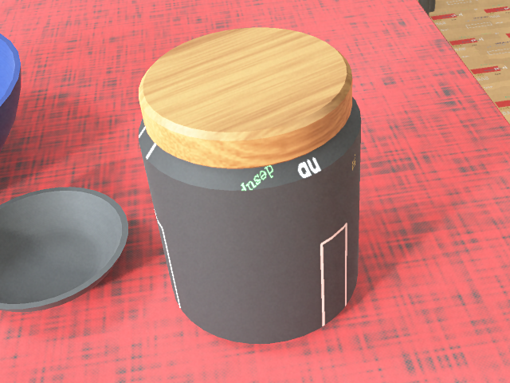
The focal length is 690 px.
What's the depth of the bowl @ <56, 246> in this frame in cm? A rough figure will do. 34
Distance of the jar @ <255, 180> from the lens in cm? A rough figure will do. 23
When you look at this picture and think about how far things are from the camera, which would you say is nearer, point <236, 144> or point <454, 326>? point <236, 144>
